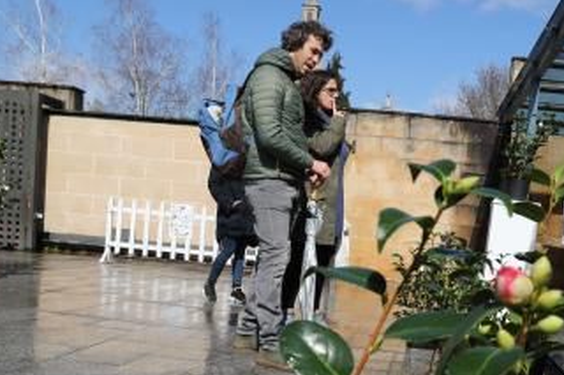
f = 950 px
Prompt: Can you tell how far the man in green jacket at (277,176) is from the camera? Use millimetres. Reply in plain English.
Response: The estimated depth of the man in green jacket at (277,176) from the camera is 4288 millimetres.

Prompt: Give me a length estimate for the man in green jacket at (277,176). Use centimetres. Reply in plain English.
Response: Taking its longest dimension, the man in green jacket at (277,176) measures about 152.9 centimetres.

